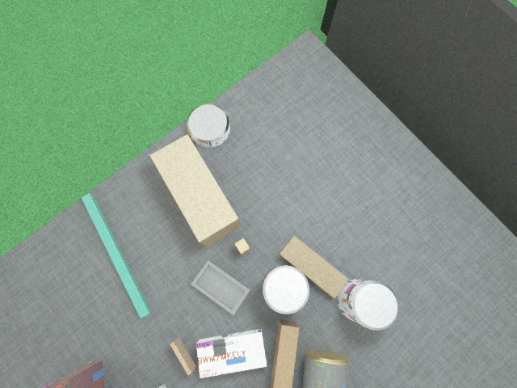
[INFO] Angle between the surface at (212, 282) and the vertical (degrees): 90°
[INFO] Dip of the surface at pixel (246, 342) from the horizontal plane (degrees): 0°
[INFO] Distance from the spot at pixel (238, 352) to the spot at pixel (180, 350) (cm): 10.1 centimeters
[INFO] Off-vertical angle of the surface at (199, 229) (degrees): 90°
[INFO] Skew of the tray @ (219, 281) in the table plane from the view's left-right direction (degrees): 34°
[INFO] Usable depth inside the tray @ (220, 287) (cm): 0.8 centimeters
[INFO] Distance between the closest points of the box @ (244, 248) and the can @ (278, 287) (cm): 5.3 centimeters
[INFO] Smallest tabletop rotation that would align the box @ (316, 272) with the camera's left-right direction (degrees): 39°
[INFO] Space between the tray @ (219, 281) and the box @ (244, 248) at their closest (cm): 4.3 centimeters
